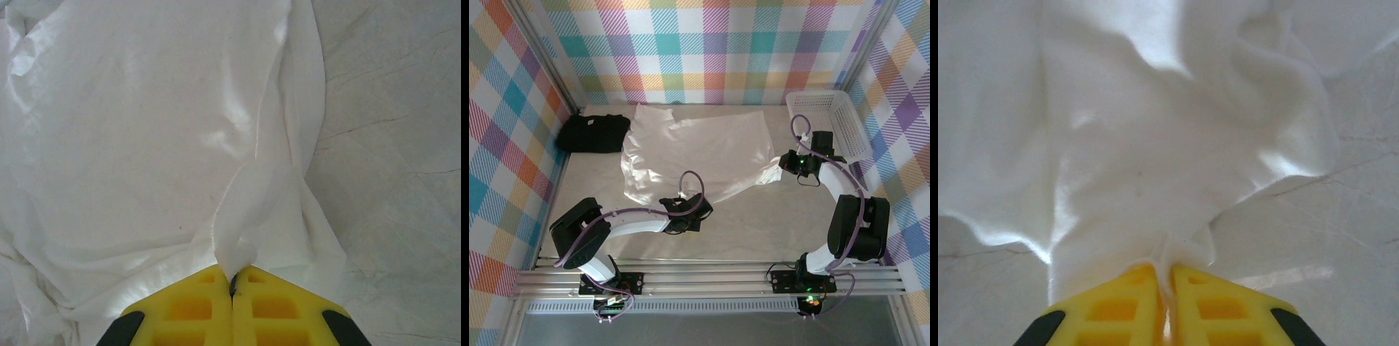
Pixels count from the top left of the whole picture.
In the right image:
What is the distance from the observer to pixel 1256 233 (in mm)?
107

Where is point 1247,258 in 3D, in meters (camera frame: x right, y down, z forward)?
(0.031, 0.032, 0.107)

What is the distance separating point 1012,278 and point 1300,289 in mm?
110

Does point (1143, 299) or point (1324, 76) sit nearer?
point (1143, 299)

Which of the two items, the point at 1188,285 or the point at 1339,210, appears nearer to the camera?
the point at 1188,285

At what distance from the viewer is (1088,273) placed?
0.328ft

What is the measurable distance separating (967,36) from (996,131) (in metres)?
0.035

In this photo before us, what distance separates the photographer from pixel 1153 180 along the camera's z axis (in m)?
0.105

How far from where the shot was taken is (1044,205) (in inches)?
4.05

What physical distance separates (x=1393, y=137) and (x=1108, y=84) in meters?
0.110

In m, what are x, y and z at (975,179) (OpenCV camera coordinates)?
(-0.068, 0.002, 0.101)

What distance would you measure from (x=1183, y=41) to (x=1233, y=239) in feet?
0.243

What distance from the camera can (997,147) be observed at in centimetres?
10.2

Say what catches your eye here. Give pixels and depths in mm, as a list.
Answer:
- shirt cloth [1154,174]: 104 mm

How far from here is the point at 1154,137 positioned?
0.338 feet

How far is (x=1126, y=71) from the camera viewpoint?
102 millimetres

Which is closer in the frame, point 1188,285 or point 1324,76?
point 1188,285

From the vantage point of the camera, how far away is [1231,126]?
10.4 cm
